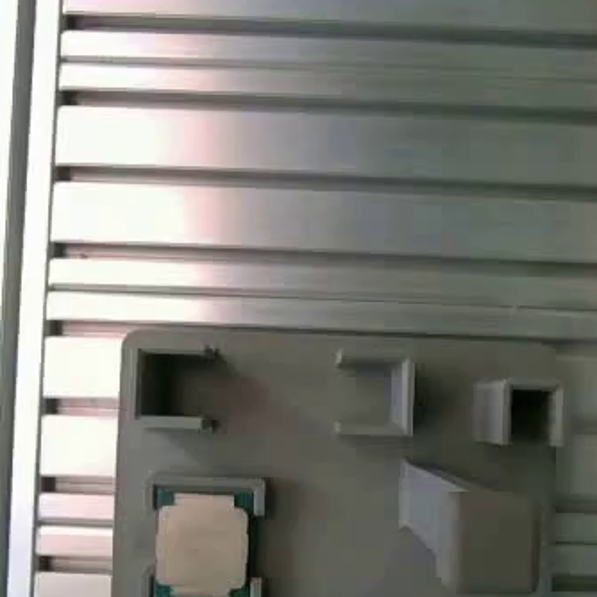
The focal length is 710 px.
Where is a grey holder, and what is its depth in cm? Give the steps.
Pixel: (479, 529)
Edge pixels: (469, 483), (469, 592)
Span in the image = 592 - 483 = 109 px
Physical span ≈ 3.2 cm
Distance = focal length * physical span / span in the image = 710 * 3.2 / 109 = 20.8 cm
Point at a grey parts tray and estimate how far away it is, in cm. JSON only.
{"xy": [395, 521], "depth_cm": 34.4}
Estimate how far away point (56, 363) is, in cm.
35.4
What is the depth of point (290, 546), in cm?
34.4
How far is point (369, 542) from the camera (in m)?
0.34
